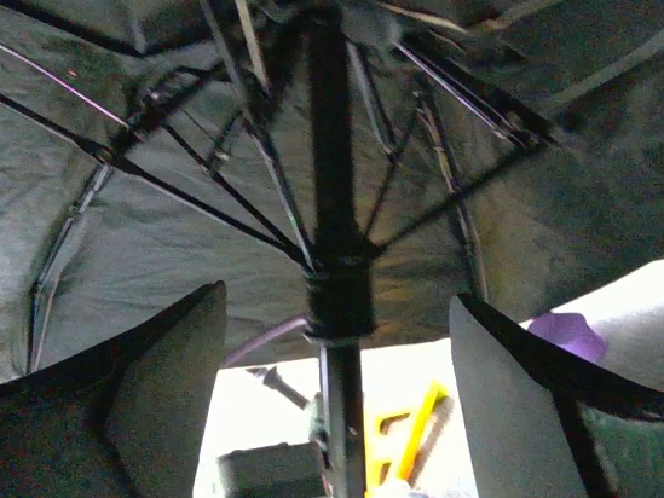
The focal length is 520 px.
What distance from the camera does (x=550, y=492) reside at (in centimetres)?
7.5

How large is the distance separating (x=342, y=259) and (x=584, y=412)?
0.293 feet

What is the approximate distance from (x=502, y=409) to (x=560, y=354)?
0.01 m

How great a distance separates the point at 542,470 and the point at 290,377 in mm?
558

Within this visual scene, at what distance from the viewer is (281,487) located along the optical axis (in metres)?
0.19

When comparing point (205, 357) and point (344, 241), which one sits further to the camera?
point (344, 241)

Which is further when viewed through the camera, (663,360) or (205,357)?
(663,360)

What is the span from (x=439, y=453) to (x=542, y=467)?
45.8 cm

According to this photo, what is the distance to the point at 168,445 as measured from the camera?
10.4cm

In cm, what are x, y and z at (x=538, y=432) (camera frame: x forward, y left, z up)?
(7.9, -3.2, -2.8)

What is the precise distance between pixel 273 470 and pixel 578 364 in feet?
0.46

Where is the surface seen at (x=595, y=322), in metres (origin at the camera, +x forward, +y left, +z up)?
(0.471, -0.241, -0.067)

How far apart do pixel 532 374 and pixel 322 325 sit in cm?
7.2

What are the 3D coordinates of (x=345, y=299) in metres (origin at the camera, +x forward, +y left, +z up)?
(0.147, -0.004, -0.014)

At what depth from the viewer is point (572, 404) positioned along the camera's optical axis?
6.9 cm

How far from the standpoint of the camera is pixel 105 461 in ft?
0.25

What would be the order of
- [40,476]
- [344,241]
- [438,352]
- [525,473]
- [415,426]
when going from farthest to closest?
[438,352] > [415,426] > [344,241] > [525,473] > [40,476]

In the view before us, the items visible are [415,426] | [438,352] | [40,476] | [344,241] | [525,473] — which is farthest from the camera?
[438,352]

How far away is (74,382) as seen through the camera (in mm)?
79

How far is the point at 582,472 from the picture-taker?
65 millimetres

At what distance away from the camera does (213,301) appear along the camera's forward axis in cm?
13.7

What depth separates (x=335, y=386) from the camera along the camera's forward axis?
0.504ft

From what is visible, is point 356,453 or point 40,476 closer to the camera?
point 40,476
